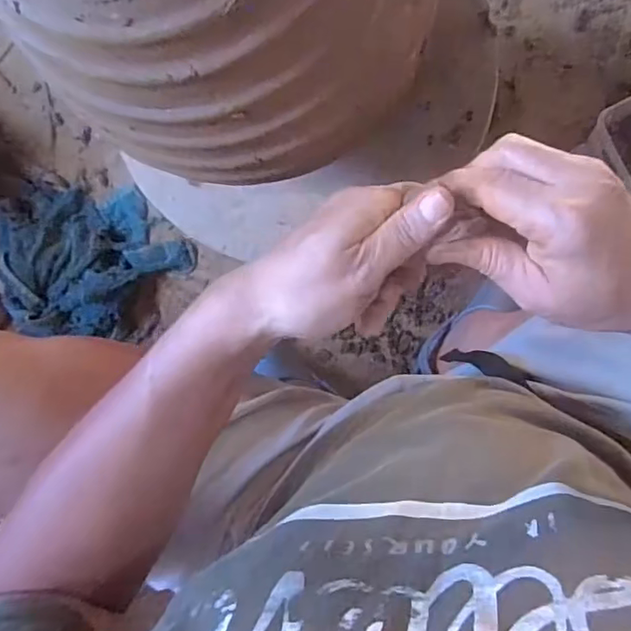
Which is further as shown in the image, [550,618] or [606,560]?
[606,560]

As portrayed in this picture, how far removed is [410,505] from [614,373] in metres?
0.253

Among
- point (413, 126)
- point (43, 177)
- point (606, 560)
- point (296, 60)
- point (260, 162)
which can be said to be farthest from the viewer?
point (43, 177)

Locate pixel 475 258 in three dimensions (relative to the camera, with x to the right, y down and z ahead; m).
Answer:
(0.089, -0.032, 0.290)

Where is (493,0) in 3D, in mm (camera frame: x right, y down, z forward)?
(266, -466, 758)

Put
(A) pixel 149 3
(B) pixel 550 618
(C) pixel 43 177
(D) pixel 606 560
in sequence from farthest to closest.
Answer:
(C) pixel 43 177 → (A) pixel 149 3 → (D) pixel 606 560 → (B) pixel 550 618

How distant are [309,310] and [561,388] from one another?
0.947ft

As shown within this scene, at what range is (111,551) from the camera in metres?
0.340

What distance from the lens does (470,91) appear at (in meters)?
0.521

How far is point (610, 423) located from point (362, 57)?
0.342 meters

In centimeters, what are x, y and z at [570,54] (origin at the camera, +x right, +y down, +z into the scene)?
(36.8, -37.5, 73.0)

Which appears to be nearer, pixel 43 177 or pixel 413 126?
pixel 413 126

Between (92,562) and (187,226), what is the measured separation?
1.121 ft

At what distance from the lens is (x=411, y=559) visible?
259 mm

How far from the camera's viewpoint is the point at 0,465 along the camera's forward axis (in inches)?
18.16

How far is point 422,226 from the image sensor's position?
28.2cm

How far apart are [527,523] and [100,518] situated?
230mm

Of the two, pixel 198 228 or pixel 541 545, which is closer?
pixel 541 545

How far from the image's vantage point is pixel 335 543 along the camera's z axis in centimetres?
27.6

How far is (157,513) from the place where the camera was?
35.9cm

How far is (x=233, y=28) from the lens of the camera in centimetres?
26.9

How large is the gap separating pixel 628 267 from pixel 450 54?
0.351 meters

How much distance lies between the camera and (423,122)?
1.760ft
